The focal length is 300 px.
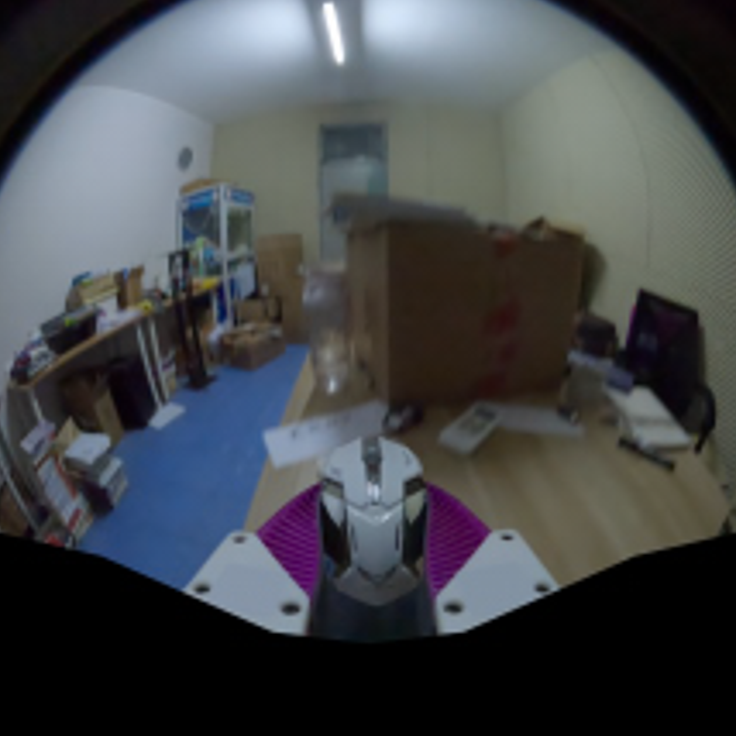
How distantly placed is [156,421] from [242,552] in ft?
7.32

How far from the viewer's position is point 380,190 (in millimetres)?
3273

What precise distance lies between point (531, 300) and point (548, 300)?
0.05 metres

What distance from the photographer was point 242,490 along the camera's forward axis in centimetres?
124.6

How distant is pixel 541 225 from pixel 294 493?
2293 millimetres

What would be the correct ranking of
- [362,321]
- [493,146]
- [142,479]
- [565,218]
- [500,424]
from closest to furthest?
[500,424] < [362,321] < [142,479] < [565,218] < [493,146]

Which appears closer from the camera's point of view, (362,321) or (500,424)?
(500,424)

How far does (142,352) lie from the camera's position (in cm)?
173.2

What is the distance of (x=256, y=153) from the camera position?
3065 millimetres

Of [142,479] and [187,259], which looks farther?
[187,259]

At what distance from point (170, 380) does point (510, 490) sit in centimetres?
258.5

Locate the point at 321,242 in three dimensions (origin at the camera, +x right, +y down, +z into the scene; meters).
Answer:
(-0.571, -1.546, 3.454)

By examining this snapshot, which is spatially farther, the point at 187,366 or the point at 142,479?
the point at 187,366

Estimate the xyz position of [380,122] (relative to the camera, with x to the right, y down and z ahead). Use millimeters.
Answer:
(153, -3186, 2899)

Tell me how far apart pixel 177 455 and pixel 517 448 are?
1.72 metres

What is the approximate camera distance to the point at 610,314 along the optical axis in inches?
64.04

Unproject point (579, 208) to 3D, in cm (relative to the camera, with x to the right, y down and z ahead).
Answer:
(178.9, -136.1, 177.3)

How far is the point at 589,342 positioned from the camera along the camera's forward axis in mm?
1546

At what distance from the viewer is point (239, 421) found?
1.80 metres

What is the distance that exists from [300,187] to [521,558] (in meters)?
4.09

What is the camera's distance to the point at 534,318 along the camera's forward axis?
1.623 feet

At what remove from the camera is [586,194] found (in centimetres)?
161.6

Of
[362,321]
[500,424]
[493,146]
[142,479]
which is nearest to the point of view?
[500,424]
